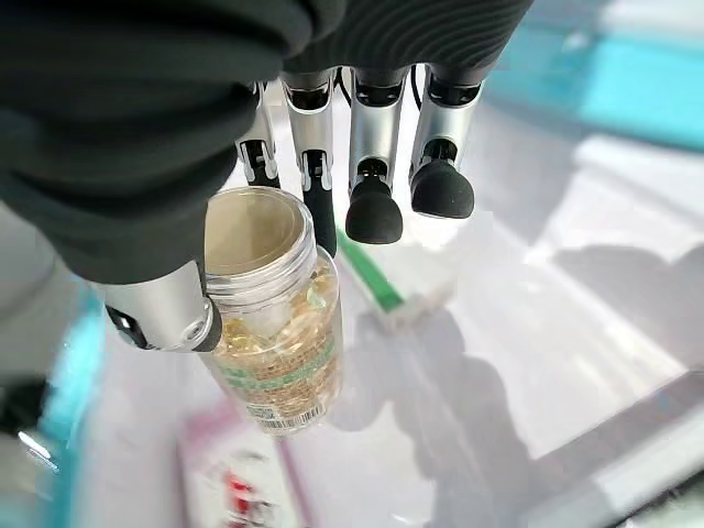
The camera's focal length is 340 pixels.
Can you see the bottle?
Yes
